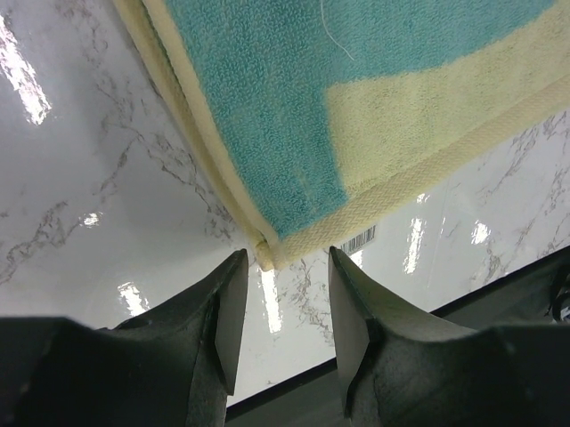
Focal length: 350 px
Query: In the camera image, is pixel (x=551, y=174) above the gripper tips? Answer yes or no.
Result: yes
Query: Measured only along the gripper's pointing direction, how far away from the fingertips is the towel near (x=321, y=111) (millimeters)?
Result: 37 mm
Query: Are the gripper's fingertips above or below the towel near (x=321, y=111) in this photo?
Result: below
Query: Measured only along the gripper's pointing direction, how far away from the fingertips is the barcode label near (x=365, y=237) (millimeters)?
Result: 34 mm
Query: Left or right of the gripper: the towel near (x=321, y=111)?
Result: right
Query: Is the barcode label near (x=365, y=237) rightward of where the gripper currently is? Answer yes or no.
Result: yes
